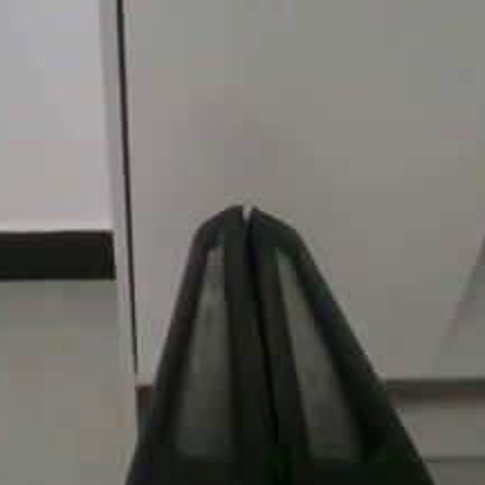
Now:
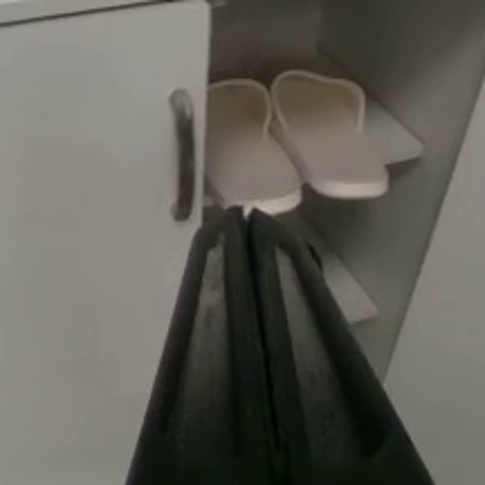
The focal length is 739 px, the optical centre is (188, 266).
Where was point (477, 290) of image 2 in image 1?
out of view
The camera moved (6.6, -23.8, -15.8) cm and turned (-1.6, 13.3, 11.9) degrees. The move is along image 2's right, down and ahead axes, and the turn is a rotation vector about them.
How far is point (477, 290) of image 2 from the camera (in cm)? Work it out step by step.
Match in image 1: out of view, so can't triangulate
Depth by eye ≈ 60.2 cm
